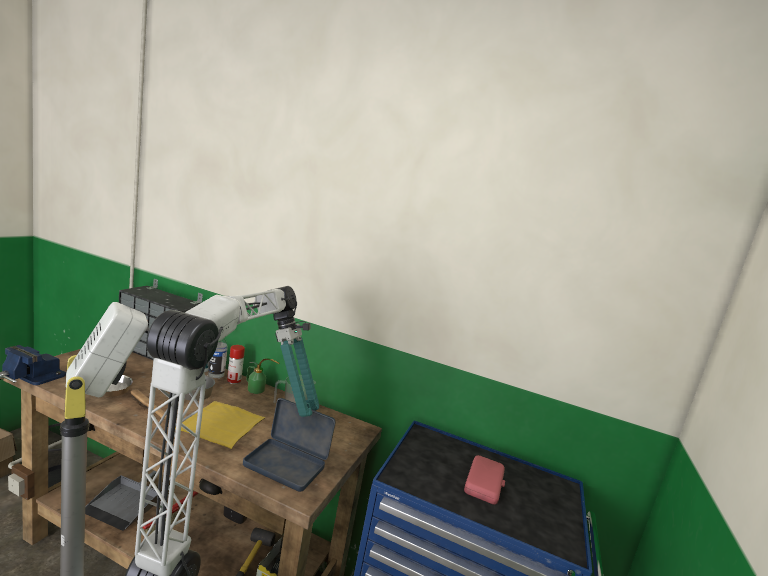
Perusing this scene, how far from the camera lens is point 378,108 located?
1.715 meters

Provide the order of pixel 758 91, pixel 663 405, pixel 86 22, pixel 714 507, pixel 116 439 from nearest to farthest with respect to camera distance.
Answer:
pixel 714 507
pixel 758 91
pixel 663 405
pixel 116 439
pixel 86 22

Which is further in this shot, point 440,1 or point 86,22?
point 86,22

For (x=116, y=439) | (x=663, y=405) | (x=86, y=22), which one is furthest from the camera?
(x=86, y=22)

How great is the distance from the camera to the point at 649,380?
1.512 m

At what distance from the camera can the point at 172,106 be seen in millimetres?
2076

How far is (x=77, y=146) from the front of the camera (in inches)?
92.33

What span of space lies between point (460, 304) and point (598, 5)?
1.097 metres

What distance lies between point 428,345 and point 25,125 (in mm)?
2537

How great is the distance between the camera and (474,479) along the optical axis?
1482 millimetres

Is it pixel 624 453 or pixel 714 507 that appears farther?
pixel 624 453

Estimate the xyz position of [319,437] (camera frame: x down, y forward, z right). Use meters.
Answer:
(0.554, 1.609, -0.239)

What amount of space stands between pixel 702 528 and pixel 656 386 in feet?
1.484

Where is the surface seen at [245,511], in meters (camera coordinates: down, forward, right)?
(0.783, 1.522, -0.485)

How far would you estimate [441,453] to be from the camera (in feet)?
5.481

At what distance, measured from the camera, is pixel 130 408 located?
172.8cm

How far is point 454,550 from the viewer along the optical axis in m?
1.365

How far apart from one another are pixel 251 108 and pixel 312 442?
1439 mm

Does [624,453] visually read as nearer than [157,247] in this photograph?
Yes

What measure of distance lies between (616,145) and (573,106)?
0.638ft

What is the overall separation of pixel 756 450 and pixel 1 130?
343.3 centimetres

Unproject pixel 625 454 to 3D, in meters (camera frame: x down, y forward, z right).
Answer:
(0.604, 1.576, 0.877)

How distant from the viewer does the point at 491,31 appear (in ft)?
5.009
